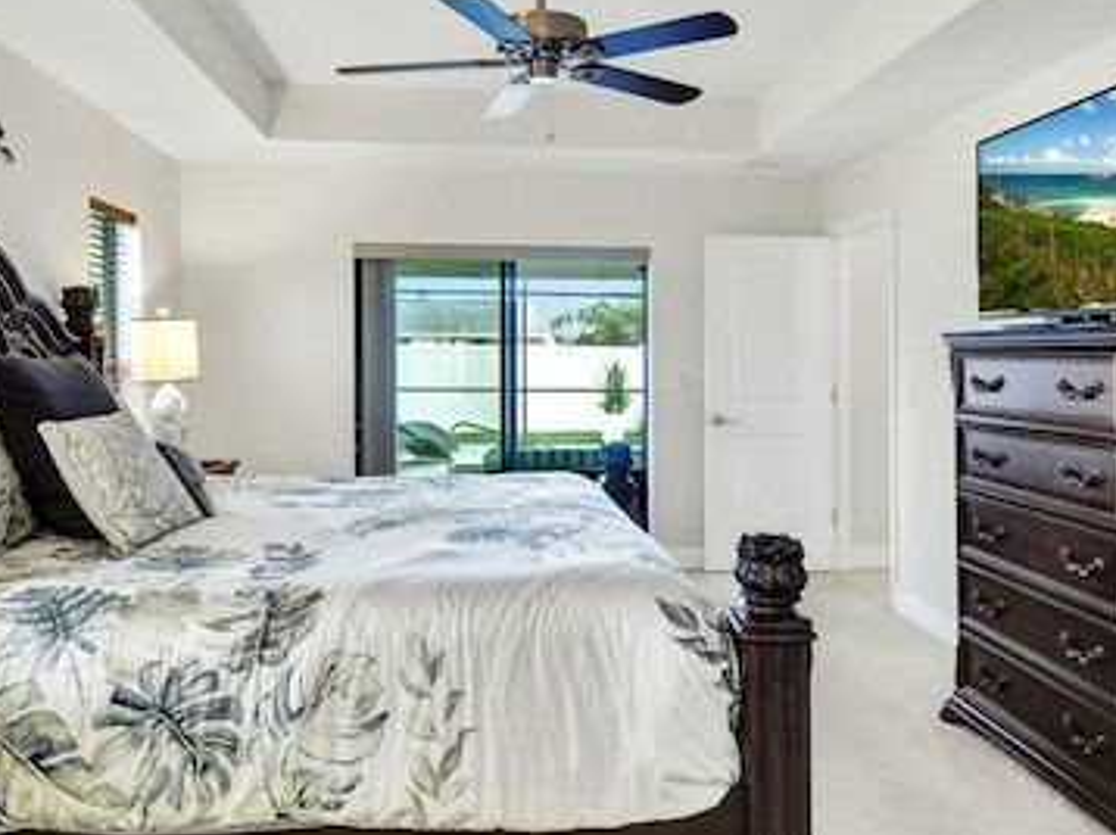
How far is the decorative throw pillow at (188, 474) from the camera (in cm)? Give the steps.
Opposite edges: (159, 440), (211, 516)
Real size ≈ 29.3 cm
Size in the image = √((211 − 159)² + (516 − 440)²) = 92 px
Focal length ≈ 930 px
Distance = focal length × real size / size in the image = 930 × 29.3 / 92 = 296.2 cm
